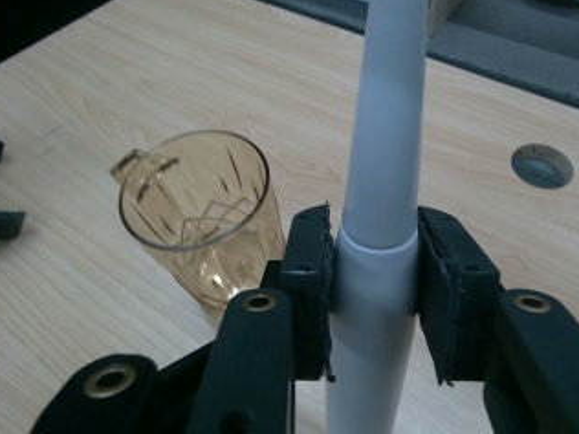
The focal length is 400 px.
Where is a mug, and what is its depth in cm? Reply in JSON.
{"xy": [198, 209], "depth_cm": 26.7}
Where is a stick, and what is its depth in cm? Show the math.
Pixel: (380, 206)
Endpoints: (344, 212), (417, 216)
Size in pixels = √((417 - 344)² + (216 - 212)²) = 73 px
Physical size ≈ 1.6 cm
Distance = focal length × physical size / size in pixels = 400 × 1.6 / 73 = 8.8 cm
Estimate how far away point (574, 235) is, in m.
0.293
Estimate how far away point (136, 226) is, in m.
0.207
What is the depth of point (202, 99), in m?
0.394
